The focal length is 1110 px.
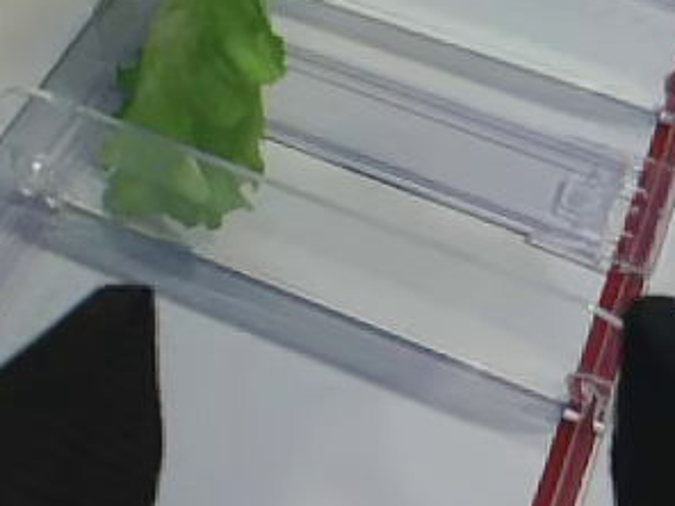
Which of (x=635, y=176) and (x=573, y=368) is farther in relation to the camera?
(x=635, y=176)

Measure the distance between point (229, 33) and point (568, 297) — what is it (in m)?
0.123

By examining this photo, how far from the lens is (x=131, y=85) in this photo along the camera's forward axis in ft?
1.107

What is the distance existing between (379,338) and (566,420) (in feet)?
0.178

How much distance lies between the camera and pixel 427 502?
0.944 feet

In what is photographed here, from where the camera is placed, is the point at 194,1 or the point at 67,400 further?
the point at 194,1

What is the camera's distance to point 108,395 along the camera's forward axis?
10.4cm

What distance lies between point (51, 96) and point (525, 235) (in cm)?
14.6

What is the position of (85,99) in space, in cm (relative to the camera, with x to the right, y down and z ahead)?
(-7.7, -4.7, 34.2)

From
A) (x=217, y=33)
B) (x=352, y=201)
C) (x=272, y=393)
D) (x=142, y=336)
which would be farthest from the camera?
(x=352, y=201)

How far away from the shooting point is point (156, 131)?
0.301 metres

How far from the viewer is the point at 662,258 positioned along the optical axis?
32.2 centimetres

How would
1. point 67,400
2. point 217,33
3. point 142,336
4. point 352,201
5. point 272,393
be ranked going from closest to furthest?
point 67,400 → point 142,336 → point 217,33 → point 272,393 → point 352,201

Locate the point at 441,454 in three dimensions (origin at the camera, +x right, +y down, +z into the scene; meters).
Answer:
(0.027, 0.051, 0.293)

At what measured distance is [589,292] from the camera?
31.6 cm

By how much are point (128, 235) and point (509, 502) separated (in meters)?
0.128

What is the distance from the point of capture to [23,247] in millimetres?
321

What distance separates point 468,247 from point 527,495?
0.072 meters

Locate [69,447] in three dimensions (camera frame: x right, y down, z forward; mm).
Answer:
(-22, 16, 95)

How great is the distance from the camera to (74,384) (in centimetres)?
9.6

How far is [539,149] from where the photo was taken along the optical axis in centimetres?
34.0

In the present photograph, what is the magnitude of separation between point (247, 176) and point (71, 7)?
0.126 m

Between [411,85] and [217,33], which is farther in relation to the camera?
[411,85]
